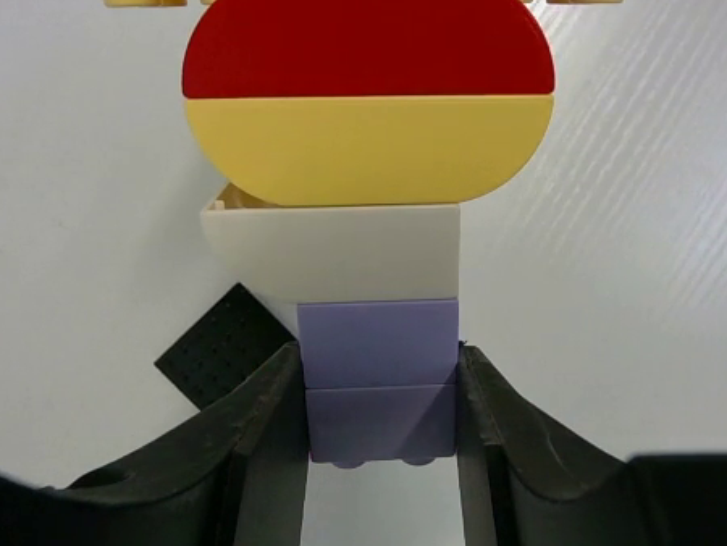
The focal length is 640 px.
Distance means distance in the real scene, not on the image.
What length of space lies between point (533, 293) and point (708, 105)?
0.329ft

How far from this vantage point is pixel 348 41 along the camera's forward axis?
104 millimetres

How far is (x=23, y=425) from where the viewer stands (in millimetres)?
265

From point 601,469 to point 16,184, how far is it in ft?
0.82

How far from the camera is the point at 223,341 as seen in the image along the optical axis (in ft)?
0.84

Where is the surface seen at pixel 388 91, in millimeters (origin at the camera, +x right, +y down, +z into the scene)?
(4, -31, 107)

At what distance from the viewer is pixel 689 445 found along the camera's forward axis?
9.88 inches

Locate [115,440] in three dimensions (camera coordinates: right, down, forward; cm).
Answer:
(-10.0, 6.8, 26.4)

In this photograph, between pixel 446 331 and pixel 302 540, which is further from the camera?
pixel 302 540

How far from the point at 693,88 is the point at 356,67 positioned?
18.9 cm

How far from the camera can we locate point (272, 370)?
0.413ft

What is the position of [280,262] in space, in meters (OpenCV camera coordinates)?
(-0.016, -0.002, 0.122)

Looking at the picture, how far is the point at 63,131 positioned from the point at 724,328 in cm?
27.3

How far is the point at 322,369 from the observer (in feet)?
0.43

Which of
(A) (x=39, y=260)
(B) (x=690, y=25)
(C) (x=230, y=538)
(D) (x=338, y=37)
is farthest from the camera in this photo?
(A) (x=39, y=260)

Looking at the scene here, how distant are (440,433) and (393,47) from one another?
0.262ft

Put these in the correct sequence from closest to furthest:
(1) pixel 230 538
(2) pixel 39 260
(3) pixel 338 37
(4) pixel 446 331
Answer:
(1) pixel 230 538 → (3) pixel 338 37 → (4) pixel 446 331 → (2) pixel 39 260

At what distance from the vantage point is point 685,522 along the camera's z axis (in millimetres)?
32

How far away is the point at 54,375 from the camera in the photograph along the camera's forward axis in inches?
10.34

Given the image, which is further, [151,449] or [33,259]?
[33,259]

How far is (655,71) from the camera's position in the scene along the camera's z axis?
238 mm

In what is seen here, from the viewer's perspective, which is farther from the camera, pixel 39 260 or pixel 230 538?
pixel 39 260
